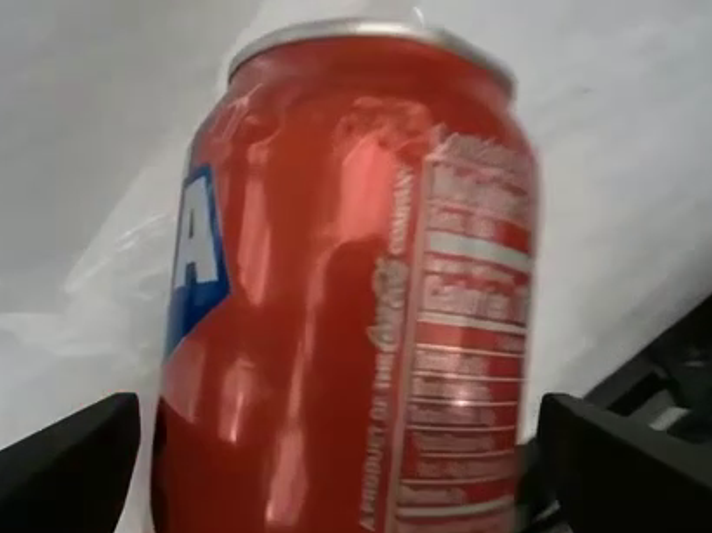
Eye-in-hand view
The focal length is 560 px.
The gap from the gripper tips to the blue-and-white label is around 4 cm.
The gap from the gripper tips to the red can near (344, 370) is around 4 cm.
